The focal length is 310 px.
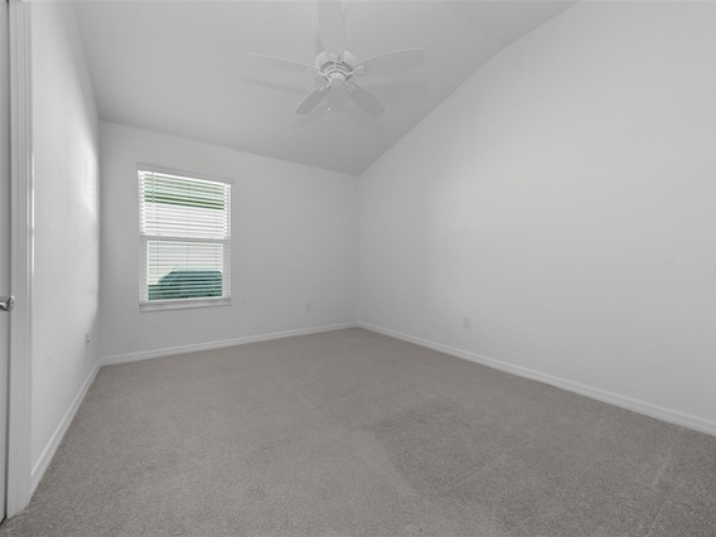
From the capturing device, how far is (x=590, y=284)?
2483 millimetres

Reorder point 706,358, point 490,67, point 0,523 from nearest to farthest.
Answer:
point 0,523, point 706,358, point 490,67

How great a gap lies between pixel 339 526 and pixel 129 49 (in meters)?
3.50

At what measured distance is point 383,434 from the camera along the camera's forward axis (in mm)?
1928

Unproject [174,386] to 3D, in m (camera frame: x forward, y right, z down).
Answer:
(2.59, -1.54, 0.99)

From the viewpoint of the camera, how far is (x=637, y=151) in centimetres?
224

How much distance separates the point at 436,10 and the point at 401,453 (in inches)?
130

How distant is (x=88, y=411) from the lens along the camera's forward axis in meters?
2.13

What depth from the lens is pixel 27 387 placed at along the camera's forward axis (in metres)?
1.31

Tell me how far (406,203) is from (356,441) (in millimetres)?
3037

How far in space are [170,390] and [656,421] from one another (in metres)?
3.55

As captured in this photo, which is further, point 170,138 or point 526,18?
point 170,138

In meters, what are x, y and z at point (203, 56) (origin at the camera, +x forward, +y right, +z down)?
(2.58, -1.29, -1.77)

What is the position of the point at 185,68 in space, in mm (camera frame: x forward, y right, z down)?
(2663, -1483, -1716)

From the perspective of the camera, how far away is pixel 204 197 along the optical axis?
3667mm

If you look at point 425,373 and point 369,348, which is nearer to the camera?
point 425,373

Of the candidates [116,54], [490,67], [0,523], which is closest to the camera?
[0,523]

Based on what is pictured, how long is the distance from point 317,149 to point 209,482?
368cm

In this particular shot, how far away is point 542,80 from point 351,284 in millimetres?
3370

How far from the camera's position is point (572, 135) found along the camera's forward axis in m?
2.56

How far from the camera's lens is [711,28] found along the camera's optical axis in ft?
6.41

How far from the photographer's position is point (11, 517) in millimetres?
1274
